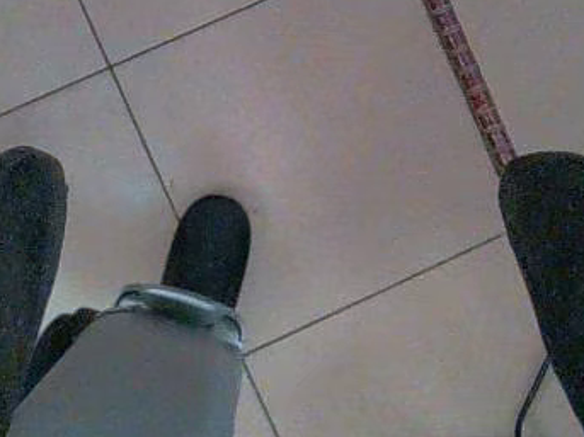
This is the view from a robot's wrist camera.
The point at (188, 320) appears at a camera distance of 13.2 inches.
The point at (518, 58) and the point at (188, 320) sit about 18.1 inches from each other.
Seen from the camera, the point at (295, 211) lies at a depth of 25.7 inches.
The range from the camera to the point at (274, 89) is 24.9 inches.
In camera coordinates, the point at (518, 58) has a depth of 25.6 inches.
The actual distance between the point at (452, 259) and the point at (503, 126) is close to 5.3 inches.
